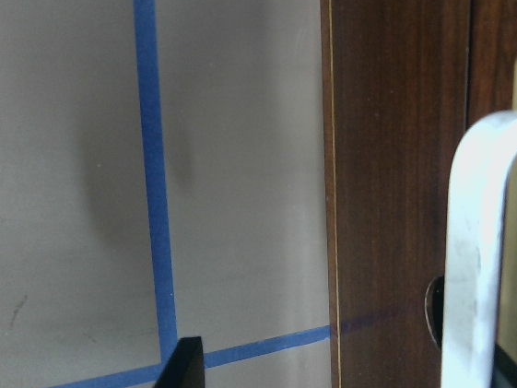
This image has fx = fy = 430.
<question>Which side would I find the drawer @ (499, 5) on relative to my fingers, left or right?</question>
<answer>Right</answer>
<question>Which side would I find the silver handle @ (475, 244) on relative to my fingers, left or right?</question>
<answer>Right</answer>
